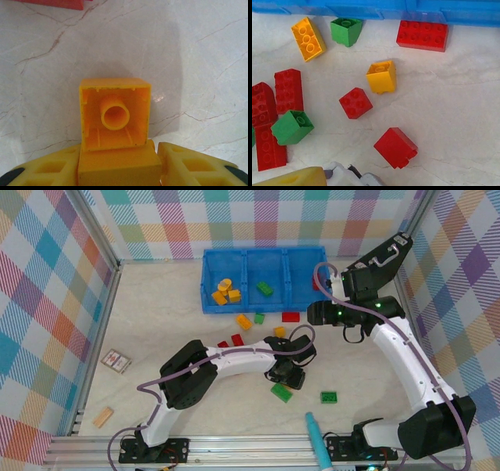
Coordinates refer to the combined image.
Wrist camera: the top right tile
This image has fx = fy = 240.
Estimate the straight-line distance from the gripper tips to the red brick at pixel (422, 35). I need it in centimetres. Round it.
approx 24 cm

